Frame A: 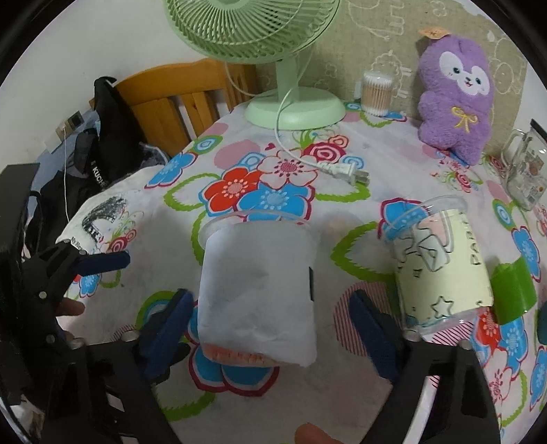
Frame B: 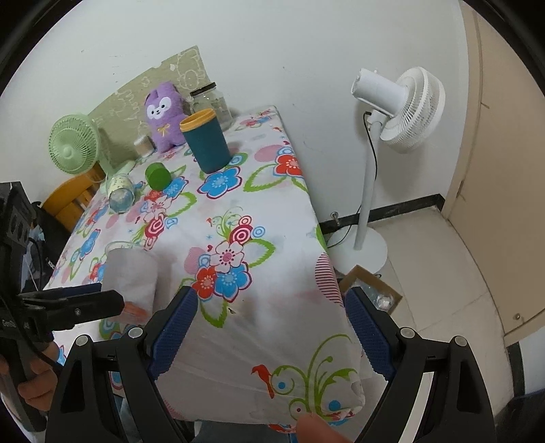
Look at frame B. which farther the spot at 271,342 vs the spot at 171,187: spot at 171,187
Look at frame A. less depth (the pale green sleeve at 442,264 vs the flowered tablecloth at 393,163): pale green sleeve
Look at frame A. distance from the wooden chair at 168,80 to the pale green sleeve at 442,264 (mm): 667
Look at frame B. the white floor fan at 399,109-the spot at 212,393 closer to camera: spot at 212,393
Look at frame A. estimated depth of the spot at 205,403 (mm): 102
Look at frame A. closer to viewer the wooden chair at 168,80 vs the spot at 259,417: spot at 259,417
